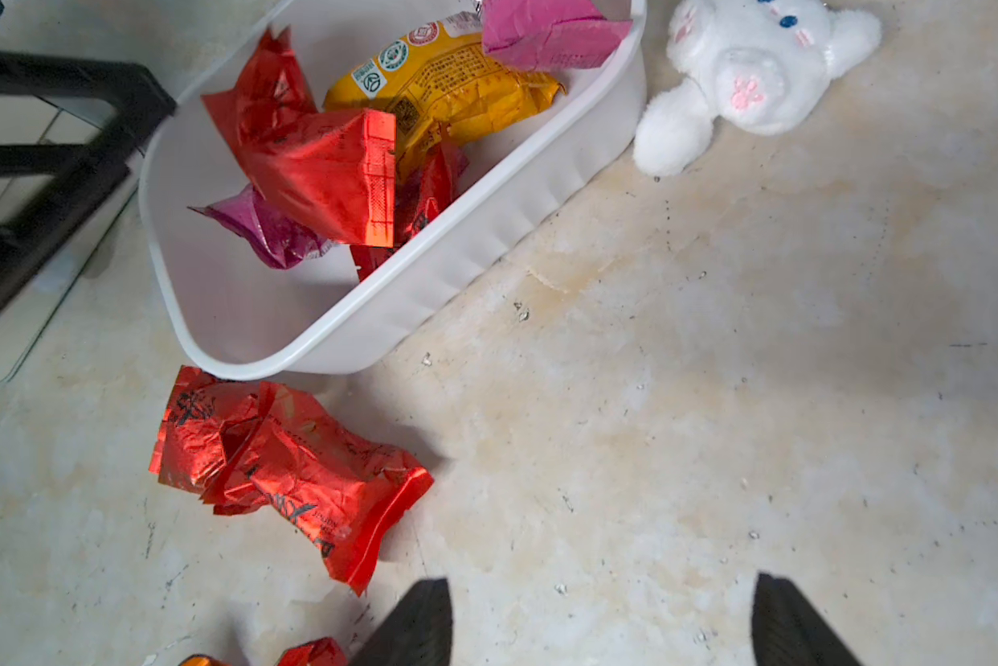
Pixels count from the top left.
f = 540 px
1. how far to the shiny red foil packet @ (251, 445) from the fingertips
20.0 cm
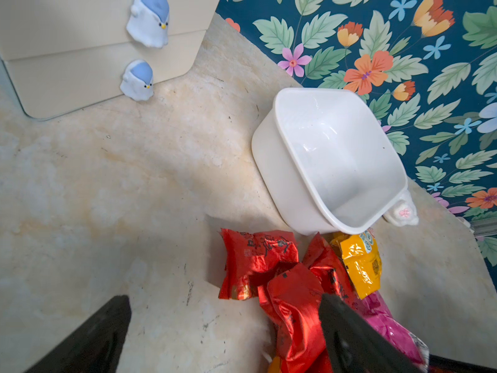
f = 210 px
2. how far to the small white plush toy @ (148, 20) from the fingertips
17.2 cm
